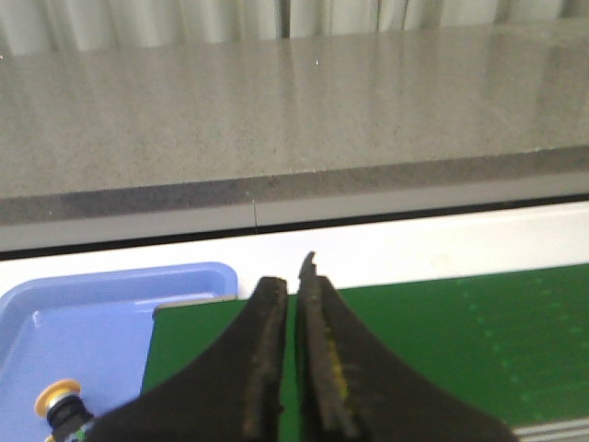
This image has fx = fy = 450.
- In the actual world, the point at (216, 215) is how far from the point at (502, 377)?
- Roughly 38.4 centimeters
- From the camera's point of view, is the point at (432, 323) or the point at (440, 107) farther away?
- The point at (440, 107)
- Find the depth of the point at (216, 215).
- Roughly 60.5 centimeters
